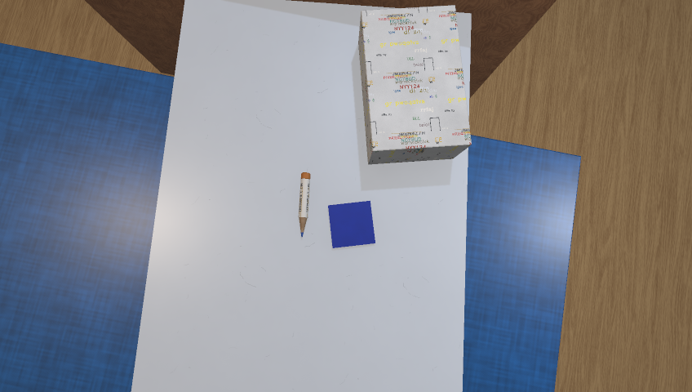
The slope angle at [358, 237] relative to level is 0 degrees.
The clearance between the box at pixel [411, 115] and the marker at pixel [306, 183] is 8.0 cm.
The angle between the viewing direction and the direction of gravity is 8 degrees.
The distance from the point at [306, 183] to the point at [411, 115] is 16.1 cm.
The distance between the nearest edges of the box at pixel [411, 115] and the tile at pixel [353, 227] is 5.0 cm.
